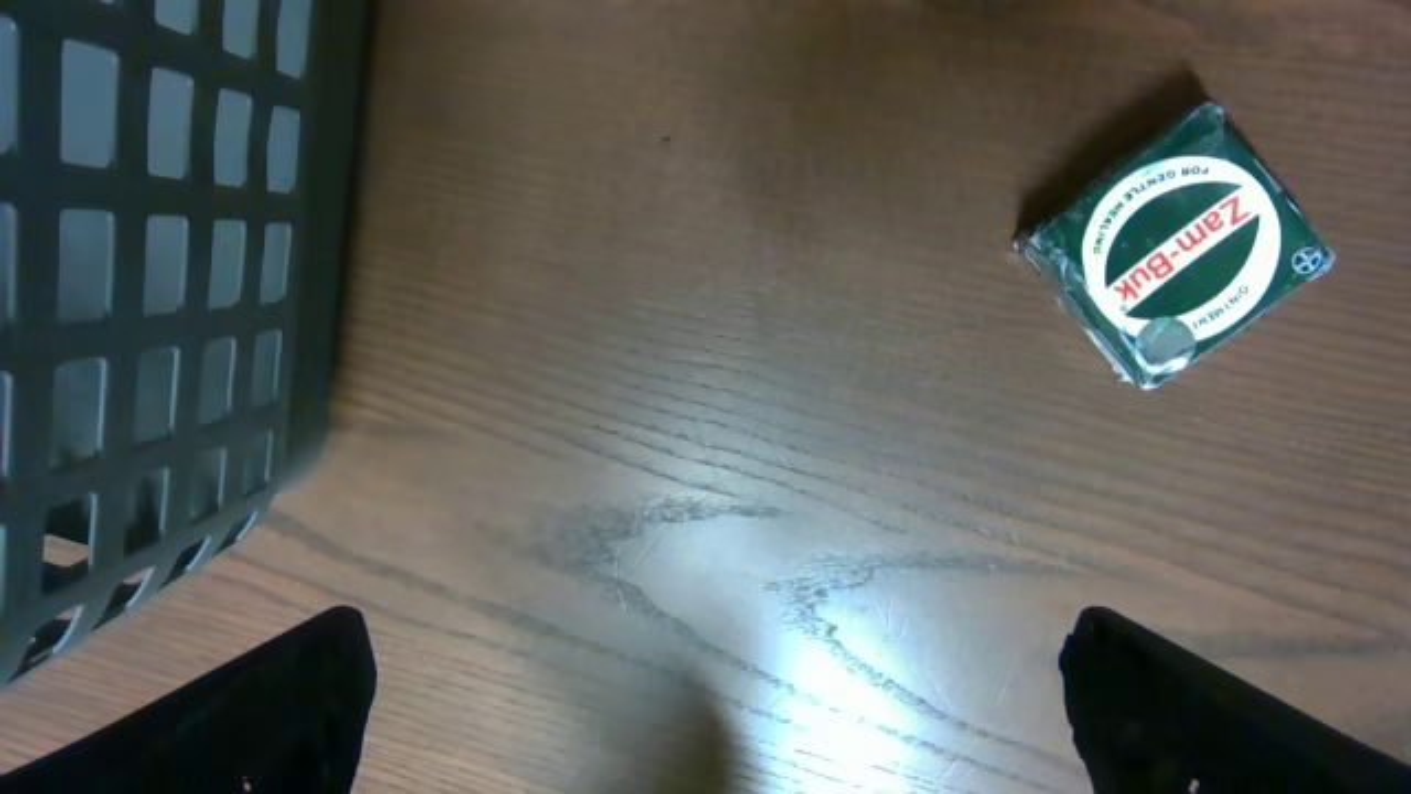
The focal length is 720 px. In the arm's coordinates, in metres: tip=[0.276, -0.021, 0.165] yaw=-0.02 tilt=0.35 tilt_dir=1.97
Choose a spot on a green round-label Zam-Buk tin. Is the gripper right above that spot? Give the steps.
Green round-label Zam-Buk tin: at (1182, 245)
Spot straight below the gripper: (777, 422)
Gap right in the image: about 0.124 m
Gap up in the image: about 0.063 m
Image right, in the arm's axes = (cos(yaw), sin(yaw)) = (cos(-0.02), sin(-0.02)) = (1.000, -0.020)
Image up, in the arm's axes = (-sin(yaw), cos(yaw)) = (0.020, 1.000)
Move = gap right * image right + gap up * image up = 0.124 * (1.000, -0.020) + 0.063 * (0.020, 1.000) = (0.125, 0.061) m
Goal = tip + move = (0.276, -0.021) + (0.125, 0.061) = (0.401, 0.040) m
Distance to move = sqrt(0.125^2 + 0.061^2) = 0.139 m
Lined up (within 0.02 m)? 0.139 >= 0.02, so no
